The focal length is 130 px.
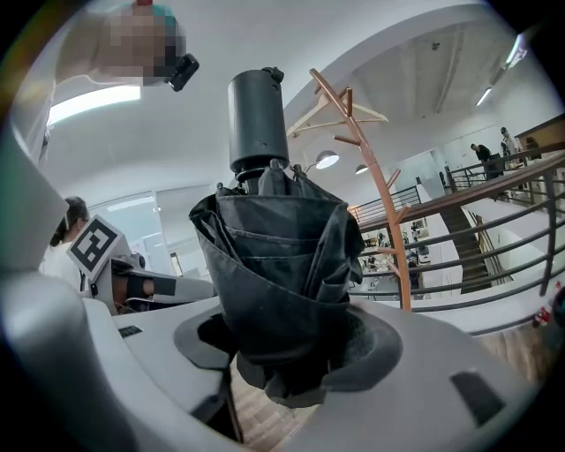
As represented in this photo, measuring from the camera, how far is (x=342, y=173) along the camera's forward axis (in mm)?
5559

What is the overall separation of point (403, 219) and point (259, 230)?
1.006 meters

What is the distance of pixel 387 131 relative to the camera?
3995 mm

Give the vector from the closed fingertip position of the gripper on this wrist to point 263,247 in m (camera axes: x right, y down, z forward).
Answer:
(-0.005, -0.043, -0.040)

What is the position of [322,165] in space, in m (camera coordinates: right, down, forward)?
(0.826, -1.426, 2.873)

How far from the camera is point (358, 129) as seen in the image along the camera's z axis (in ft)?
1.246

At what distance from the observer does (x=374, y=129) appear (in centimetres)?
405.7

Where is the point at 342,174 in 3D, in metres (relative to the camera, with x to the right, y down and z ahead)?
(2.503, -2.411, 5.604)

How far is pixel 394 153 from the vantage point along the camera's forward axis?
4521 millimetres

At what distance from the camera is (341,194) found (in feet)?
20.686

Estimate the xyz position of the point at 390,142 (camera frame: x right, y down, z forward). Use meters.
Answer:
(4.358, -3.574, 4.246)

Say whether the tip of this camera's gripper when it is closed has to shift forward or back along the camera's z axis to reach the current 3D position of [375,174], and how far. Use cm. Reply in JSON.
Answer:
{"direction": "forward", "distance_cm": 27.8}

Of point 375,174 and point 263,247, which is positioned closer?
point 263,247

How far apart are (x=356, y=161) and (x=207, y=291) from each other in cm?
641.5

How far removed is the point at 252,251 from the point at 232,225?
19 mm

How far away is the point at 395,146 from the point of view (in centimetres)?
426.5

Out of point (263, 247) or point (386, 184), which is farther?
point (386, 184)

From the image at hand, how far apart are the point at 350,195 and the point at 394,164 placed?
8.501 ft

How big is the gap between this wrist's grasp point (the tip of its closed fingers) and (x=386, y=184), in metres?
0.480

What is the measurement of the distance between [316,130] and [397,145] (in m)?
3.818

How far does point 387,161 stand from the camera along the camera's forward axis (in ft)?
15.989

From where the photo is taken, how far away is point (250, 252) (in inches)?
2.69
